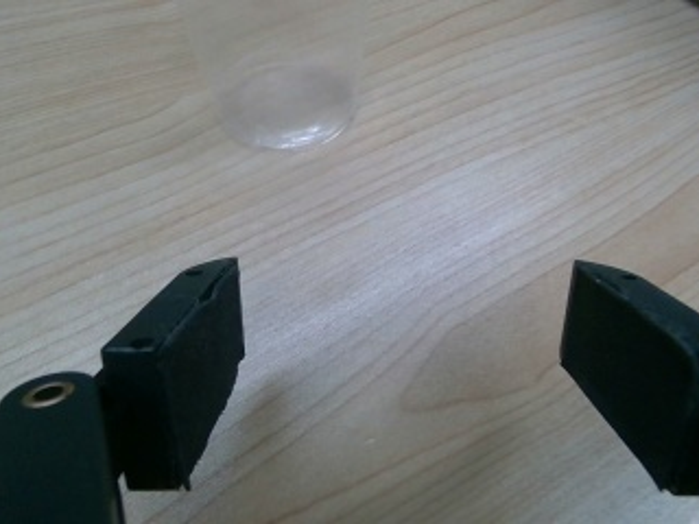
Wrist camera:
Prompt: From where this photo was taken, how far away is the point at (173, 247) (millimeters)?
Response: The camera is 135 mm from the point at (173, 247).

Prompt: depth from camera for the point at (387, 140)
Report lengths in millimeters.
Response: Somewhere near 160 mm.

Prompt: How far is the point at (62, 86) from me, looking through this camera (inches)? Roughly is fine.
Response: Depth: 7 in.

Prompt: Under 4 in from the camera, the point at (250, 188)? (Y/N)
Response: N

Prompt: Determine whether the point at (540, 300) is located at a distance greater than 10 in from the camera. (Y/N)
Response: N

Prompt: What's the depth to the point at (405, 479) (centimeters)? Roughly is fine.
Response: Close to 10 cm.

